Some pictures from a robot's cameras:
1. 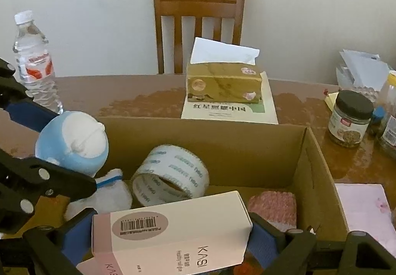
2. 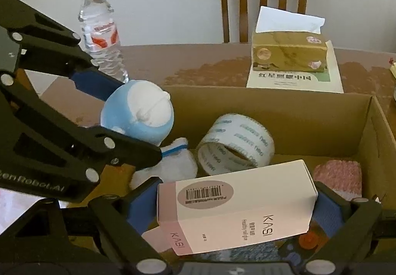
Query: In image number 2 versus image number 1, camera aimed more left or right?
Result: left
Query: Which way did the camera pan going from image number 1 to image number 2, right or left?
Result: left
